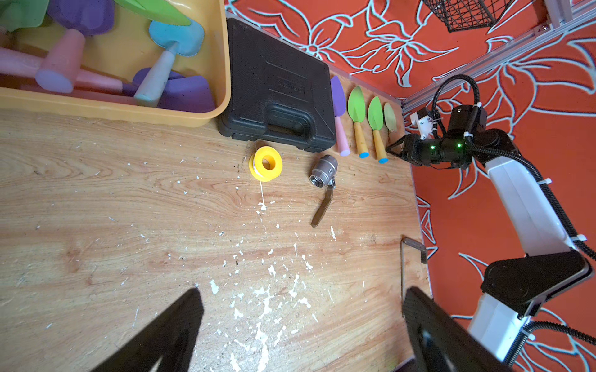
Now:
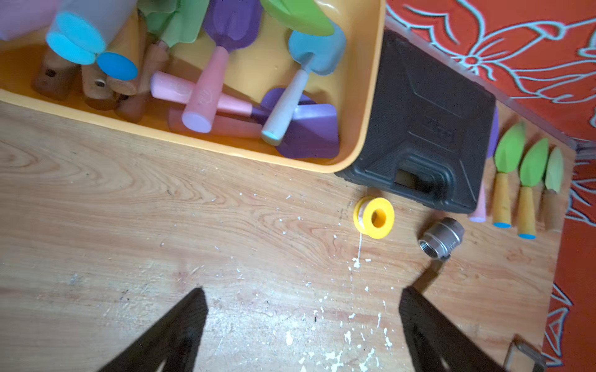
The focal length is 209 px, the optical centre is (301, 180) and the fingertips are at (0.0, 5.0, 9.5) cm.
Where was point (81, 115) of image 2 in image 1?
out of view
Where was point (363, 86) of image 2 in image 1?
[221, 57]
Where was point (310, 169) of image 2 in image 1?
[190, 120]
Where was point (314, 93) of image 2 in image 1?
[184, 70]
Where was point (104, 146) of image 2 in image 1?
out of view
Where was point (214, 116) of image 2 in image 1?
[75, 81]
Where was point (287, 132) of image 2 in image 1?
[162, 98]
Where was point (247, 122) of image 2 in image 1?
[118, 95]
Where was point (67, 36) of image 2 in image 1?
out of view
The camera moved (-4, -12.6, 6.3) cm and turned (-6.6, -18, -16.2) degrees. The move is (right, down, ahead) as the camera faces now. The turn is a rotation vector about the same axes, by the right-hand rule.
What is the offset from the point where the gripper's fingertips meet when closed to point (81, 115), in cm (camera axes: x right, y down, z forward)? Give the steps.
Match in image 1: out of view, so can't triangulate
Estimated depth ≈ 16.6 cm
Right of the camera ≈ -17.5 cm
Down from the camera ≈ -4.8 cm
Offset = (right, down, depth) - fingertips = (-17.5, -4.8, 16.6) - (0.0, 5.0, 9.5) = (-17.5, -9.8, 7.1) cm
Between the fingers? no
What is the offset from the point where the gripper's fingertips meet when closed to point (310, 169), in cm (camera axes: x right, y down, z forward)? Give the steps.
Match in image 1: (190, 120)
Lens distortion: small
Corrected for the turn = (190, 120) rotated by (6.6, 18, 16.2) degrees = (283, 81)
Disparity in y = 81 - 169 = -88 px
Pixels from centre = 81 - 180 = -99 px
Depth = (focal length * move down - pixels from centre * move ahead) / disparity = (209 * (-12.6) - (-99) * 6.3) / (-88) = (-2633.4 - (-623.7)) / (-88) = -2009.7 / (-88) = 22.8 cm
Right of the camera = (x - centre x) * depth / focal length = (310 - 301) * 22.8 / 209 = 1.0 cm
Down from the camera = (y - centre y) * depth / focal length = (169 - 180) * 22.8 / 209 = -1.2 cm
Offset = (right, down, depth) - fingertips = (1.0, -1.2, 22.8) - (0.0, 5.0, 9.5) = (1.0, -6.2, 13.3) cm
Between the fingers? no
